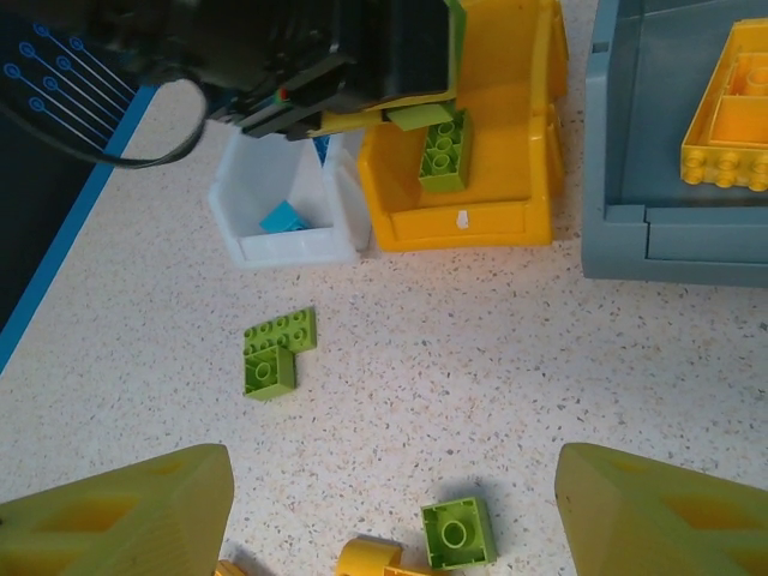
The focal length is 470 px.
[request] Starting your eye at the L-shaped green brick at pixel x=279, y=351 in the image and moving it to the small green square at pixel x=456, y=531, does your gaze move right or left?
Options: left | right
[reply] right
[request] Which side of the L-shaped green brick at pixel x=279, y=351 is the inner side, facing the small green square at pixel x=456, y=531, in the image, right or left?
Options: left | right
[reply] right
